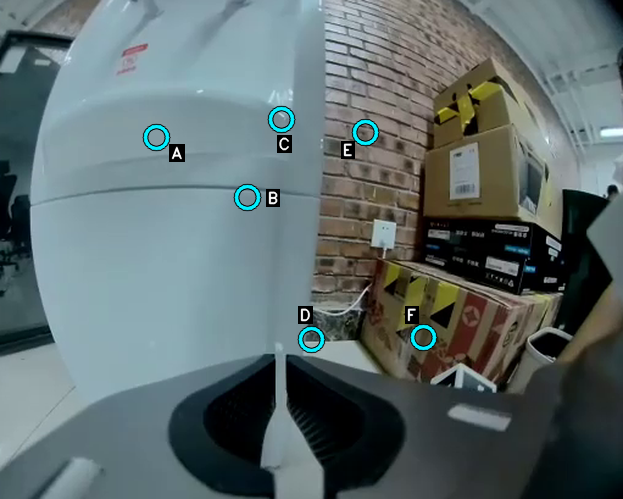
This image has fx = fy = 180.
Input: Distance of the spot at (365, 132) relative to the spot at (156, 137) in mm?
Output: 617 millimetres.
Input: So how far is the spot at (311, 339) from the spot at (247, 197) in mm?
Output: 581 millimetres.
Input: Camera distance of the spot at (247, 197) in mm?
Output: 119 millimetres.
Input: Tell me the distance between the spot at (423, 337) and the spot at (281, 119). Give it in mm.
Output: 459 millimetres.
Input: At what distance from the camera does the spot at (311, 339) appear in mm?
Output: 584 millimetres.
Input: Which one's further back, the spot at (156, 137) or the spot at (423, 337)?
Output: The spot at (423, 337).
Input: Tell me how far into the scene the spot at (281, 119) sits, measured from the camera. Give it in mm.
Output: 115 millimetres.
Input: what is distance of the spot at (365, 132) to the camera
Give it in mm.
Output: 548 millimetres.
